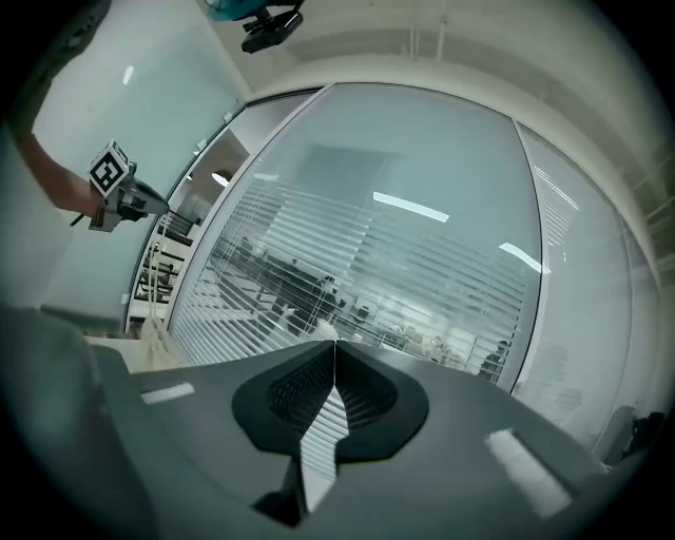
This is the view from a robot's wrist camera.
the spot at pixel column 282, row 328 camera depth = 14.9 in
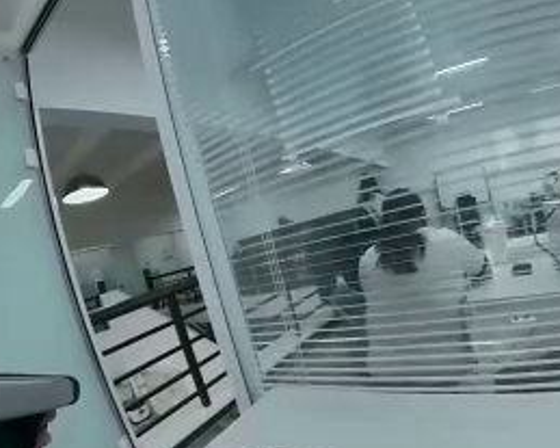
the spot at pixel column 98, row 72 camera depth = 69.5 in
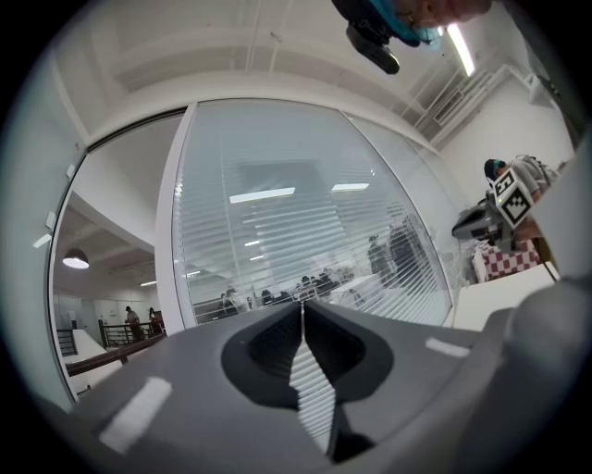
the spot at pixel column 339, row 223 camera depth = 18.5 in
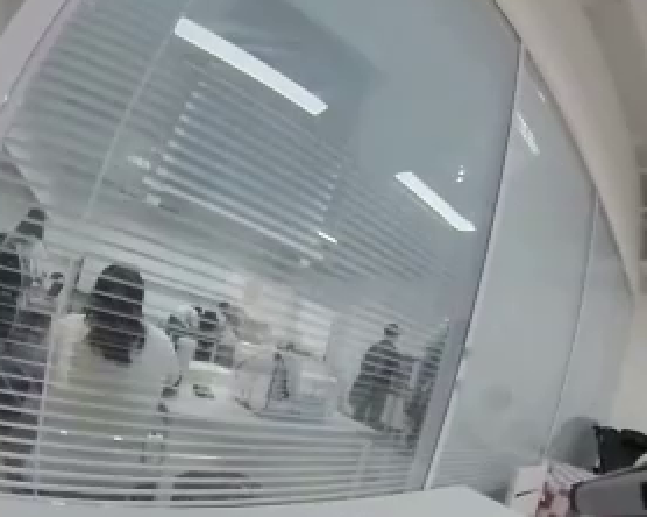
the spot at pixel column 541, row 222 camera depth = 48.4 in
